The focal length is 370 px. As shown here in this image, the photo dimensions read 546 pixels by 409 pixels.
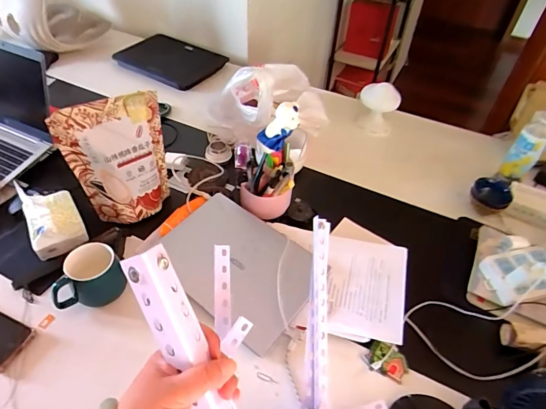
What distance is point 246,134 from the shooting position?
3.398 feet

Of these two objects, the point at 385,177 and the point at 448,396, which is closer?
the point at 448,396

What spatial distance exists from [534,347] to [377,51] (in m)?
2.131

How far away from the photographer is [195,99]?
1.172 meters

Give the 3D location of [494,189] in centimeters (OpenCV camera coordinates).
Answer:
(52.7, -3.7, 89.0)

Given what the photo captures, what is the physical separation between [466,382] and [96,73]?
1.411 meters

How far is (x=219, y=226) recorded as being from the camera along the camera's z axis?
0.796 meters

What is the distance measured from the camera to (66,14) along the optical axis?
4.943 ft

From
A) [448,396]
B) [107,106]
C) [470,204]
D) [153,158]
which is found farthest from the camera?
[470,204]

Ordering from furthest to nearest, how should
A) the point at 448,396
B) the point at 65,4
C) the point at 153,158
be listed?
the point at 65,4, the point at 153,158, the point at 448,396

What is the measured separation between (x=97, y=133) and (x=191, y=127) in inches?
16.30

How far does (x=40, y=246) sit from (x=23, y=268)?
0.217 ft

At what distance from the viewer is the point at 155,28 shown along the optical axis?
1591mm

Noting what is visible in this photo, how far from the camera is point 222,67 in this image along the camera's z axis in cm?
135.2

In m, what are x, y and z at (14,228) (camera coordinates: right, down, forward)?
(-0.557, 0.052, 0.805)

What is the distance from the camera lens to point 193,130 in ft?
3.596

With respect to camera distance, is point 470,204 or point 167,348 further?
point 470,204

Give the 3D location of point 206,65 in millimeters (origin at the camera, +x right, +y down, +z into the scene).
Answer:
(-244, -512, 1375)

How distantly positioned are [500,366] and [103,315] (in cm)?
70.0

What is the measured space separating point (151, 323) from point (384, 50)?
95.90 inches

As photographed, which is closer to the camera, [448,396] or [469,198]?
[448,396]

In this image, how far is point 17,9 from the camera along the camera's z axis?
1.317 m

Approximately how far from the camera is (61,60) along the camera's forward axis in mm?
1375
